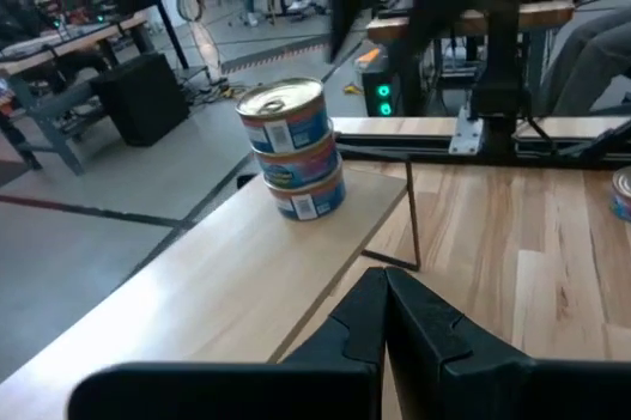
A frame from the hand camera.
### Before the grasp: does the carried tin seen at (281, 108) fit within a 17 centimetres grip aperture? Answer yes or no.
yes

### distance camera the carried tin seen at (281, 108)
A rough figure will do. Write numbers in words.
thirty-five centimetres

